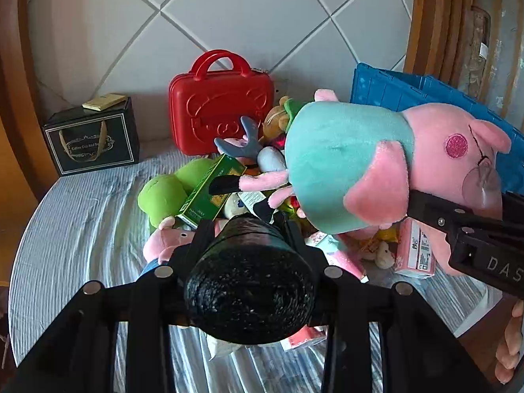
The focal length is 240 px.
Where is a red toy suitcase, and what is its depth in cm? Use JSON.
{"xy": [221, 105], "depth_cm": 61.9}
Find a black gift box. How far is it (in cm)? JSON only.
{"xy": [93, 140], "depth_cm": 56.9}
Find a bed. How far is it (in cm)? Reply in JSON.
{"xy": [89, 213], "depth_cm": 48.6}
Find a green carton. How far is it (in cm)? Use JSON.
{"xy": [199, 202], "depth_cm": 41.6}
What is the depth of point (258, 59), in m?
0.737
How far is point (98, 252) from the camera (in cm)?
40.8
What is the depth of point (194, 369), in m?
0.259
